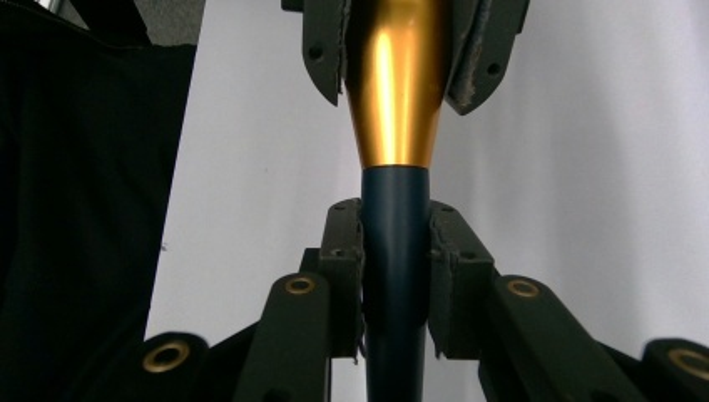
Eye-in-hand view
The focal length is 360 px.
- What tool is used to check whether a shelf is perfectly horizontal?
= A spirit level
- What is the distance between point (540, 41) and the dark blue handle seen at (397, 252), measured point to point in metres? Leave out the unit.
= 0.170
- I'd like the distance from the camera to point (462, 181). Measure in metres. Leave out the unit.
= 0.169
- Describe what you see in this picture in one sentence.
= Two dark grippers, one at the top and one at the bottom, are around a long object with a gold part and a dark blue part, above a white surface.
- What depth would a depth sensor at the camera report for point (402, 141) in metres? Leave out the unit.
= 0.077
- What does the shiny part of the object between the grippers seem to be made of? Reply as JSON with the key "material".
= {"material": "metal"}
